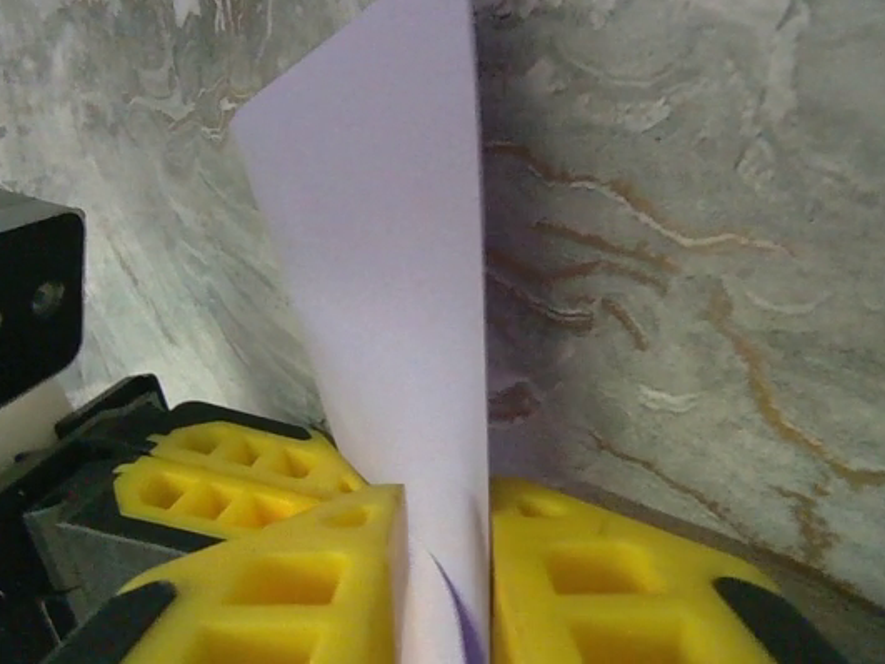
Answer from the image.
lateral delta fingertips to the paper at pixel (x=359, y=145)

Left by 15 millimeters.

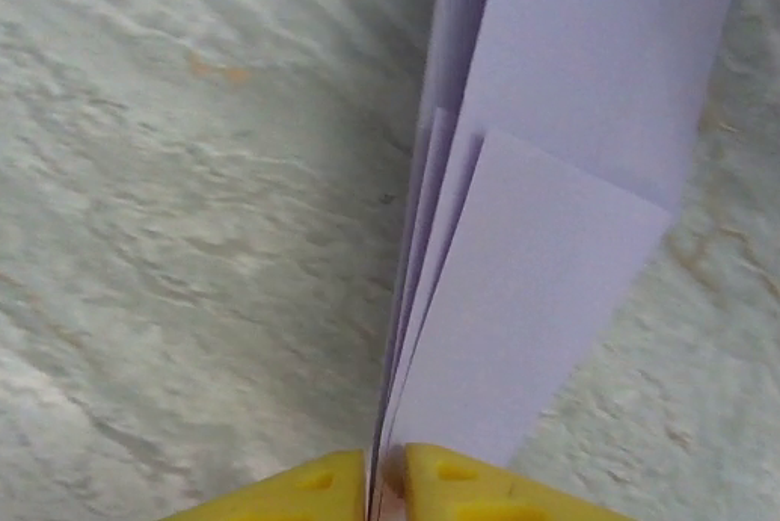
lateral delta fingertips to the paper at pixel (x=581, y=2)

Right by 45 millimeters.

